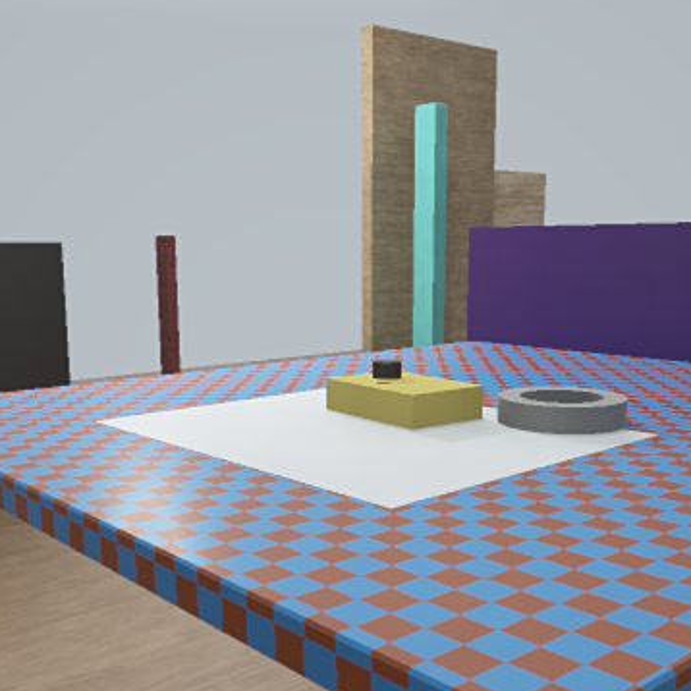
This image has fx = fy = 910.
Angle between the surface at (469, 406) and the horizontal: 90 degrees
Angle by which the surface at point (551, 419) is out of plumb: 0 degrees
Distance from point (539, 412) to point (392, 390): 0.132 meters
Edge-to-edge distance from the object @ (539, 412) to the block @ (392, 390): 0.014 meters
